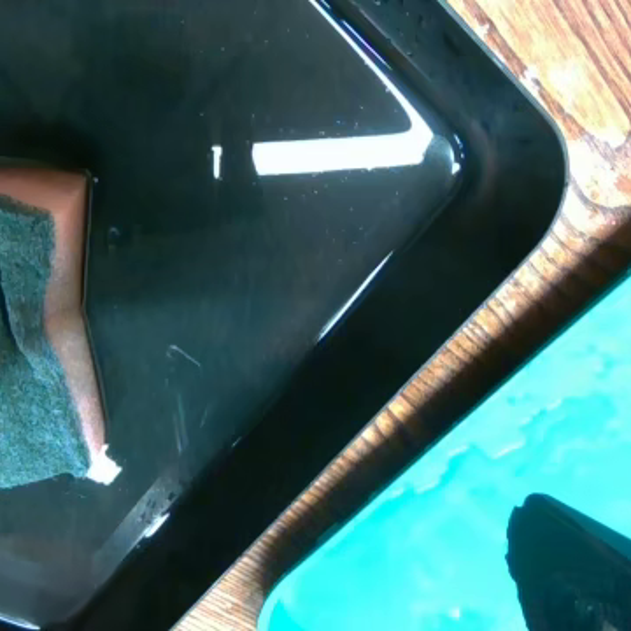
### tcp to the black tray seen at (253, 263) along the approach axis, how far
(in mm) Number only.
106

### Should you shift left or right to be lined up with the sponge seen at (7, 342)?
left

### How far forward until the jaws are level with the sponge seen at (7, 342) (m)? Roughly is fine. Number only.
0.07

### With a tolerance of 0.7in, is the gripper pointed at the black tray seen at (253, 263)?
yes

